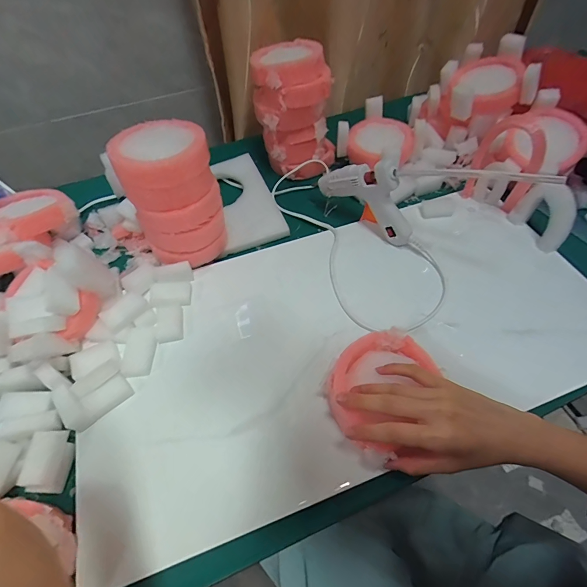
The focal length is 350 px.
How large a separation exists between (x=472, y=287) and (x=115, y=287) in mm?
434

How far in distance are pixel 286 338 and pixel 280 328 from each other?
0.046 feet

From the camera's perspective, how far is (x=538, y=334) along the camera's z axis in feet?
1.260

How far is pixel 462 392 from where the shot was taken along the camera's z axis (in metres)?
0.289

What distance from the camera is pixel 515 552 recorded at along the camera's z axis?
37.3cm

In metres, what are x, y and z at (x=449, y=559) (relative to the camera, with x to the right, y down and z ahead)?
(0.171, 0.292, 0.381)

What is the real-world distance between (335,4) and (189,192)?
46.0 cm

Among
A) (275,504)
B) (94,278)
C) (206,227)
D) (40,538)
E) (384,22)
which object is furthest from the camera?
(384,22)

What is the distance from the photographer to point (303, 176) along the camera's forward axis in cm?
55.8

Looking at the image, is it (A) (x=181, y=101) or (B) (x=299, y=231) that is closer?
(B) (x=299, y=231)

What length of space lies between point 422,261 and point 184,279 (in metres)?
0.303

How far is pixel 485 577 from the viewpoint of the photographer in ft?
1.188

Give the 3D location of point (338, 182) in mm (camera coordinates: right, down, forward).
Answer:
(59, -145, 456)

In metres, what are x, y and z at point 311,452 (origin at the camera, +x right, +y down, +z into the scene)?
(0.017, 0.150, 0.327)

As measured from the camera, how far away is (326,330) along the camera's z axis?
40.0cm

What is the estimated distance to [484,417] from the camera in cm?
27.8

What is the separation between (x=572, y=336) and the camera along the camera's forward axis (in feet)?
1.257

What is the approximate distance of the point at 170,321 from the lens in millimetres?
399

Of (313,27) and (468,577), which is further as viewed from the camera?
(313,27)

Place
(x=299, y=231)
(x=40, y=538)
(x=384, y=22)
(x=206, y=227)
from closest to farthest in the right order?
1. (x=40, y=538)
2. (x=206, y=227)
3. (x=299, y=231)
4. (x=384, y=22)

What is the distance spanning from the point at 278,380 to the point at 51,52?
620 millimetres

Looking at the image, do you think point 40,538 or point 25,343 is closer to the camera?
point 40,538

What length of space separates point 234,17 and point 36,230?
39.7 cm
